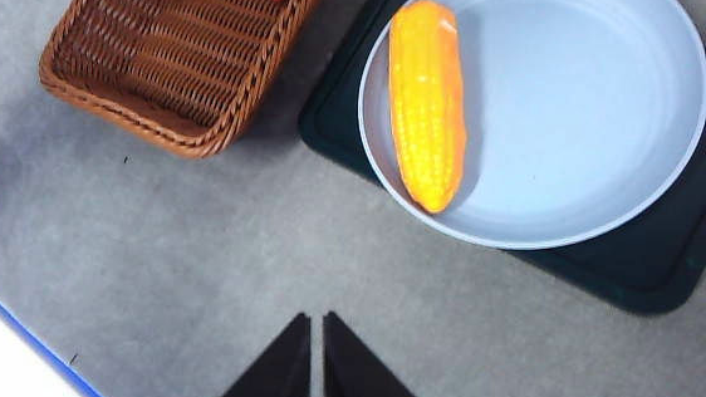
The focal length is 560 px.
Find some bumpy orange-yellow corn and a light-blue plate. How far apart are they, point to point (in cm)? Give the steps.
Bumpy orange-yellow corn: at (425, 76), depth ≈ 34.6 cm
Light-blue plate: at (584, 59), depth ≈ 36.1 cm
Difference in the image plane ≈ 10.4 cm
Depth difference = 36.1 - 34.6 = 1.5 cm
Distance = √(difference in the image plane² + depth difference²) = √(10.4² + 1.5²) = 10.5 cm
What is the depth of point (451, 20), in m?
0.36
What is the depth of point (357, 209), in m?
0.39
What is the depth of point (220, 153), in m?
0.43
